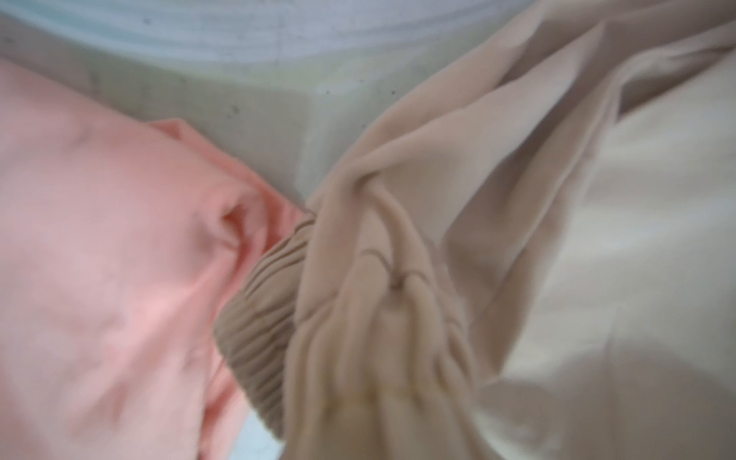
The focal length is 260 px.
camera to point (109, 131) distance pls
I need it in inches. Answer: 3.3 in
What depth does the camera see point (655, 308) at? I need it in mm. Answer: 114 mm
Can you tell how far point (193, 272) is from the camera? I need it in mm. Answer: 91 mm
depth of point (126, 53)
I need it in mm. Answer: 104 mm
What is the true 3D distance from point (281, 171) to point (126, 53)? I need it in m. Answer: 0.074 m
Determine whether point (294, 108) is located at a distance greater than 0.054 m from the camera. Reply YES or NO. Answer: YES
